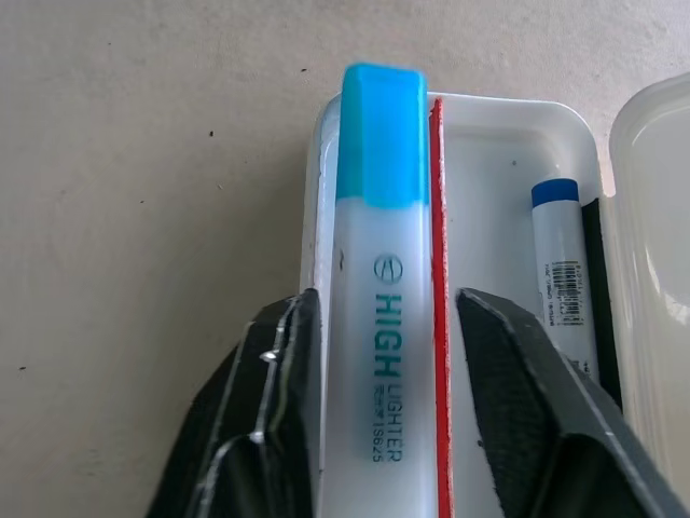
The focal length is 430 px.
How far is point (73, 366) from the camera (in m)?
0.12
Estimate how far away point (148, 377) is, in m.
0.12
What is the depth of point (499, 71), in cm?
15.1
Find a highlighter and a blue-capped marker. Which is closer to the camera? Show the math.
Highlighter: at (376, 194), depth ≈ 10.2 cm
Blue-capped marker: at (562, 269), depth ≈ 12.5 cm
Depths: 10.2 < 12.5
Answer: highlighter
